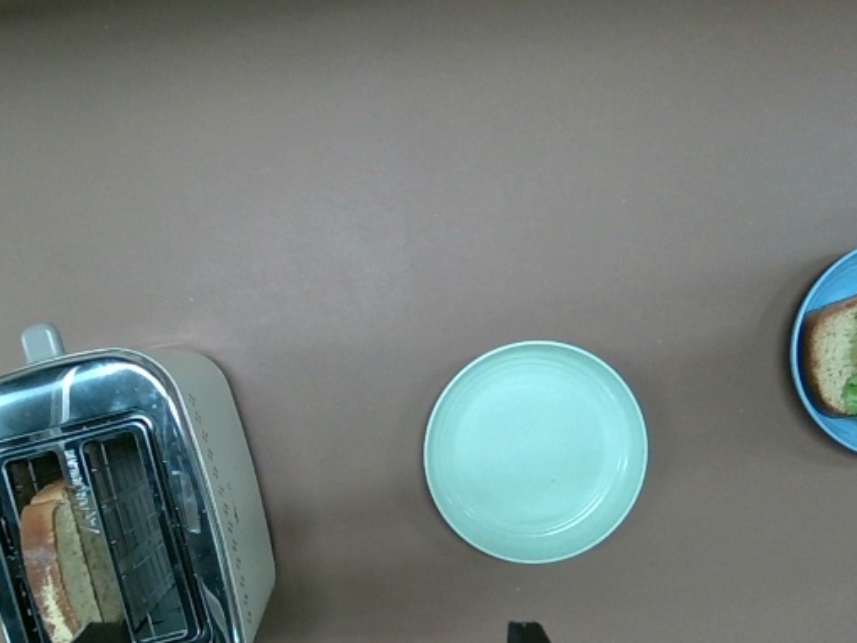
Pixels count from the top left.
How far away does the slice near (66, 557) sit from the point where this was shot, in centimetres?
Somewhere near 38.9 cm.

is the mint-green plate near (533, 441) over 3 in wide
yes

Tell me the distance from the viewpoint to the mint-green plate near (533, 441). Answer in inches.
I'd estimate 23.3 in.

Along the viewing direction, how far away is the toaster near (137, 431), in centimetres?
Estimated at 41.8 cm.

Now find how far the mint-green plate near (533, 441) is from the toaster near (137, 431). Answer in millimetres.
Estimated: 348 mm.

